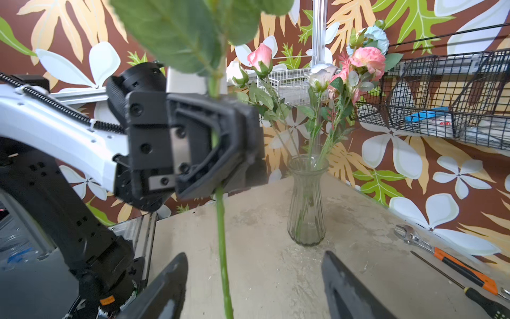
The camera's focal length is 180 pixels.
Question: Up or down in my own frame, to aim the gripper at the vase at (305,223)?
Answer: Move down.

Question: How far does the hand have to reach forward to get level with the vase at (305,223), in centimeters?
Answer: Approx. 28 cm.

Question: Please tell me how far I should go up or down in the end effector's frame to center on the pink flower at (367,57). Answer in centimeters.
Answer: You'd move 10 cm up.

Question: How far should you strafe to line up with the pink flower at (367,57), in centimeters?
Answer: Approximately 21 cm right.

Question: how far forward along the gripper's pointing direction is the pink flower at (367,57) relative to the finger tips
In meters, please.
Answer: The pink flower at (367,57) is 0.32 m ahead.

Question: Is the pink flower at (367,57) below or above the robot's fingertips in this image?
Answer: In the image, the pink flower at (367,57) is above the robot's fingertips.

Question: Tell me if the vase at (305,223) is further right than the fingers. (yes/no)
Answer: yes

